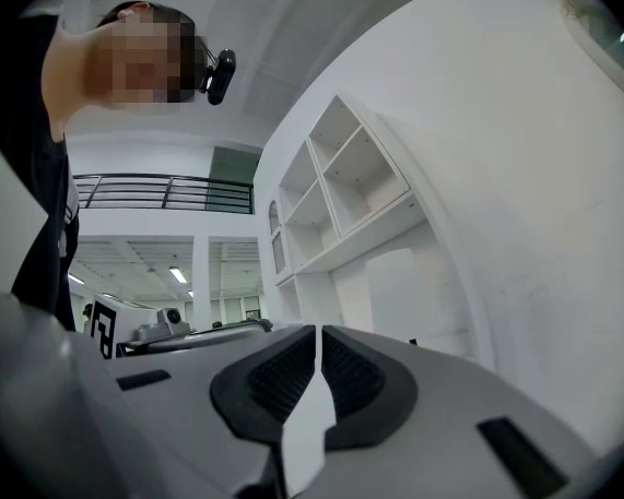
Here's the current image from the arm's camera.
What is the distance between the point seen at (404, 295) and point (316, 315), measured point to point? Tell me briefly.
About 1.9 ft apart.
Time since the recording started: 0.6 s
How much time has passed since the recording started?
0.6 seconds
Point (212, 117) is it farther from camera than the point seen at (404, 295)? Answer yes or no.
yes
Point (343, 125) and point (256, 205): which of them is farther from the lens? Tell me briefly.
Point (256, 205).
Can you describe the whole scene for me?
A fisheye camera looks out over a grey gripper with black, ridged fingers into a bright, mostly white room. A person in dark clothing, with their face pixelated and a small black device near their head, is on the left, and empty white shelves stand along the wall. In the background there is an upper level with a dark railing, and ceiling lights are visible below it.
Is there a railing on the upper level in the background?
Yes, a dark railing runs along it.
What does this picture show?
A wide-angle view past black gripper jaws shows a person leaning in on the left and empty white shelving against a wall in a bright indoor space.
